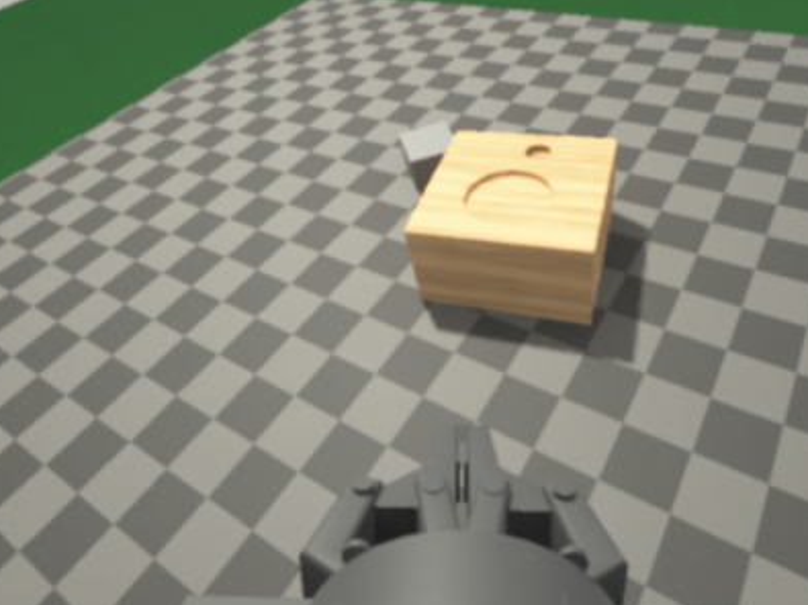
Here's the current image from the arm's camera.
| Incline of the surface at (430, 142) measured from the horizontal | 0 deg |
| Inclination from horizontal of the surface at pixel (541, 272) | 90 deg |
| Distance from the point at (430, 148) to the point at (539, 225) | 4.9 in |
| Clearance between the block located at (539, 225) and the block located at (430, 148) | 0.8 in |
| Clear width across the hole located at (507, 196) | 1.6 in |
